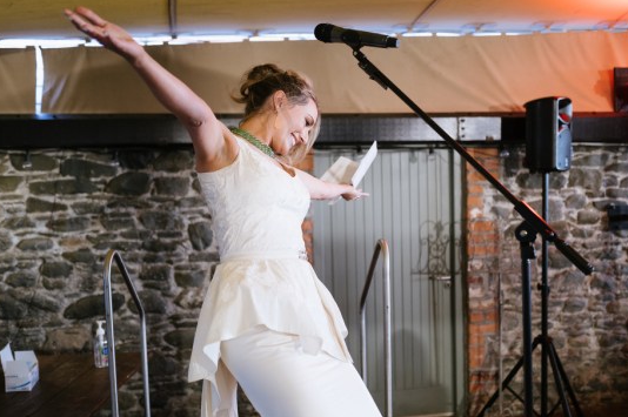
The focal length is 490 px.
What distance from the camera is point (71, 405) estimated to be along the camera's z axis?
7.26 ft

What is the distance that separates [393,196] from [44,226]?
2480mm

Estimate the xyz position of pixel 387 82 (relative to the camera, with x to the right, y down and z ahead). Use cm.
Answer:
(26, -45, 176)

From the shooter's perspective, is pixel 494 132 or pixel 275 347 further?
pixel 494 132

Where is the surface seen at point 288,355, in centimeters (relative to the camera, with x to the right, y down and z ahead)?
(-6, 36, 123)

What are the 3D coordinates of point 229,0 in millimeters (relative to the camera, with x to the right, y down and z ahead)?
(-440, -1089, 2564)

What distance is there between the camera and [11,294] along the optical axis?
329 centimetres

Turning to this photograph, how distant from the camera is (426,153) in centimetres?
380

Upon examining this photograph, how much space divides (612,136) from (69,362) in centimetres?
398

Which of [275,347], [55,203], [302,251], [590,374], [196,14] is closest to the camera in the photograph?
[275,347]

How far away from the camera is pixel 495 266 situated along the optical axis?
3.76 metres

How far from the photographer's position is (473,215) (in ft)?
12.3

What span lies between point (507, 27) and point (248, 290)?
111 inches

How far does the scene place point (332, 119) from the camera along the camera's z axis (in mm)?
3334

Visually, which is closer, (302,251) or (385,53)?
(302,251)

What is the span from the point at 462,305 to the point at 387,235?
81 centimetres

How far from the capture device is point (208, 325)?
1284 millimetres

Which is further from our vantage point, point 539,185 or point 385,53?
point 539,185

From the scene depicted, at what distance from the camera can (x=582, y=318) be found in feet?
12.9

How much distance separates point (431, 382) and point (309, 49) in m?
2.64

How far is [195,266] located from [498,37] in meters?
2.52

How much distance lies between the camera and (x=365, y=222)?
3.72 m

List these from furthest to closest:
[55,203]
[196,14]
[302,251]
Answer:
[55,203] > [196,14] > [302,251]
